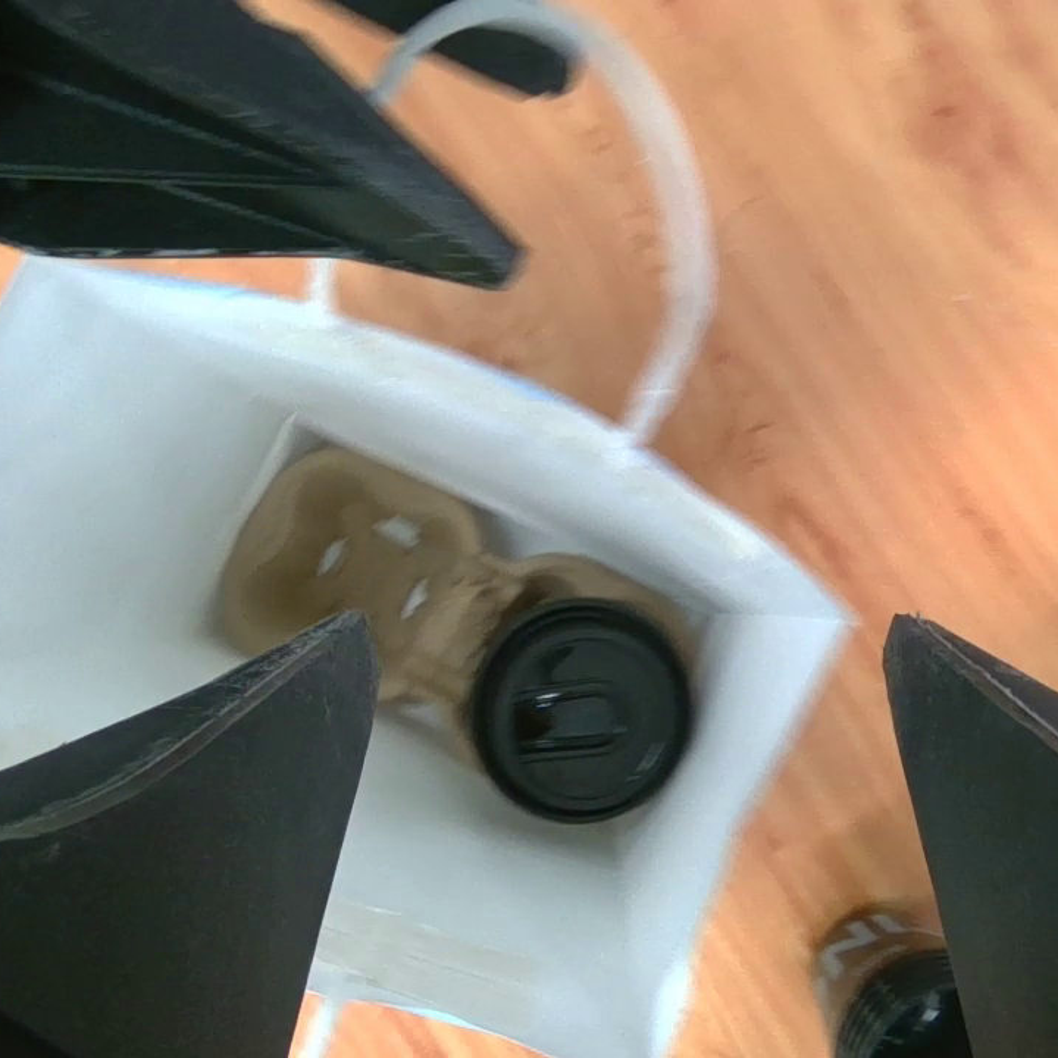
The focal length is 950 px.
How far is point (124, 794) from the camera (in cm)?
8.0
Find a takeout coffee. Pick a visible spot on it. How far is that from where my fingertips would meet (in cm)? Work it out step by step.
Where the fingertips would meet: at (632, 635), depth ≈ 14.9 cm
Takeout coffee: at (582, 709), depth ≈ 36.0 cm
Forward = object depth - fingertip depth = 36.0 - 14.9 = 21.1 cm
Right of the fingertips ≈ -2.0 cm
Down from the fingertips ≈ 5.3 cm
Distance = sqrt(forward^2 + right^2 + down^2) = sqrt(21.1^2 + (-2.0)^2 + 5.3^2) = 21.8 cm
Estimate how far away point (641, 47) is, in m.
0.498
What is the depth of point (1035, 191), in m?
0.506
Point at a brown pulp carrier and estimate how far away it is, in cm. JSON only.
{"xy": [348, 565], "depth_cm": 43.2}
